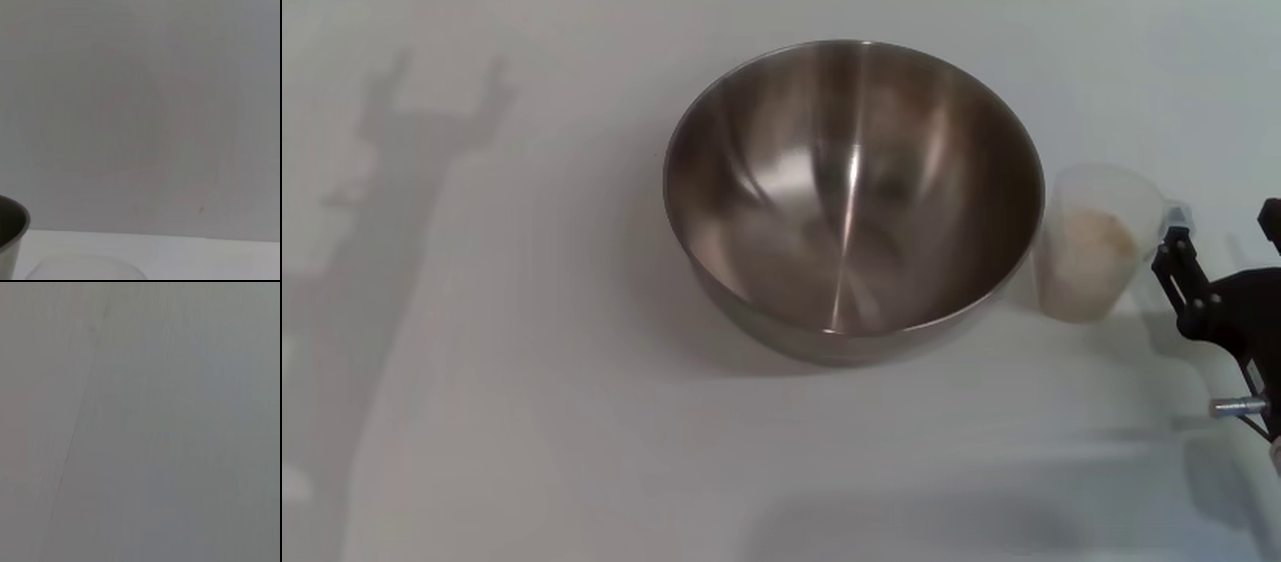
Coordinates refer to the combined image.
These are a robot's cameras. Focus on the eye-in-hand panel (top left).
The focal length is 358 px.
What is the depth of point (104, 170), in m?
0.471
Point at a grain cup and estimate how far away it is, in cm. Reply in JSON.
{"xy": [87, 268], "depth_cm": 38.5}
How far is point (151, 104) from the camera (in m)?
0.451
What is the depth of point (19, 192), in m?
0.481
